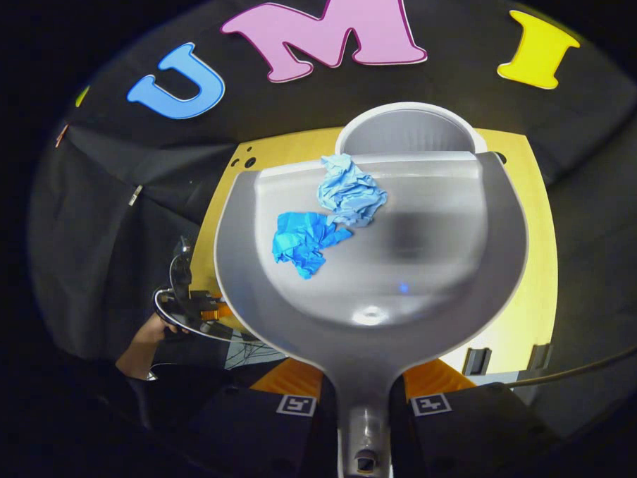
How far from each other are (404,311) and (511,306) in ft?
1.144

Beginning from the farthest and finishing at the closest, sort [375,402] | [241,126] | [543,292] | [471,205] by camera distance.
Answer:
[241,126]
[543,292]
[471,205]
[375,402]

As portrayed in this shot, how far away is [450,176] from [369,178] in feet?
0.196

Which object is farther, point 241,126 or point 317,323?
point 241,126

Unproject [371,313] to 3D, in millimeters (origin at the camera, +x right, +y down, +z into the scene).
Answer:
(32, 54, 133)

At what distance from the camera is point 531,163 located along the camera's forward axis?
326mm

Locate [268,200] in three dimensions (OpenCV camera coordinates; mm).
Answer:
(-42, -35, 179)

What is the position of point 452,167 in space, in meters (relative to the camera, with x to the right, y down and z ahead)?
(0.093, -0.059, 0.132)

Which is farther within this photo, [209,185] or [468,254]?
[209,185]

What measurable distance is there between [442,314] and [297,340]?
8.7 centimetres

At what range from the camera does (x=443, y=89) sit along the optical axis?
0.323 meters

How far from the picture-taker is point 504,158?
364mm

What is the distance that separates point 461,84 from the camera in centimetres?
28.5

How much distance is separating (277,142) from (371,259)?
699mm

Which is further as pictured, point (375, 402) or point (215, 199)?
point (215, 199)

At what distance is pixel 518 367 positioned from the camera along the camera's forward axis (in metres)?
0.227

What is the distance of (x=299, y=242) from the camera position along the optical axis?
0.157m

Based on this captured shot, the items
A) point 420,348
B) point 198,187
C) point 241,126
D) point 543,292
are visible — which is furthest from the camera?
point 198,187

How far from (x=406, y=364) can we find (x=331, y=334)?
52 mm

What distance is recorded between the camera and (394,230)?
14.5 centimetres

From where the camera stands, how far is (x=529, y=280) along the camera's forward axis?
278 millimetres

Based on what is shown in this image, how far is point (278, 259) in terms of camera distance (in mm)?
164

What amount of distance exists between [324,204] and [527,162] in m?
0.546
